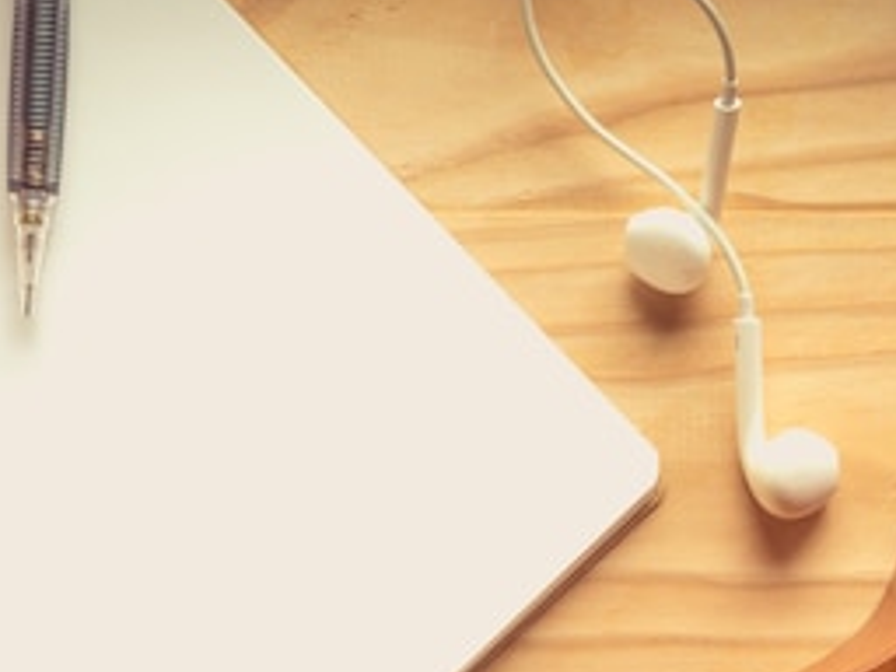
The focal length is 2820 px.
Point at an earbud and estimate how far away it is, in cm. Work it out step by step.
Pixel: (785, 453)
Opposite edges: (736, 316), (806, 516)
Span in the image = √((806 − 736)² + (516 − 316)²) = 212 px
Physical span ≈ 3.7 cm
Distance = focal length × physical span / span in the image = 2820 × 3.7 / 212 = 49.2 cm
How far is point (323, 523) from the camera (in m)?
0.502
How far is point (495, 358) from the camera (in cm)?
50.6
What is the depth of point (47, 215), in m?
0.503
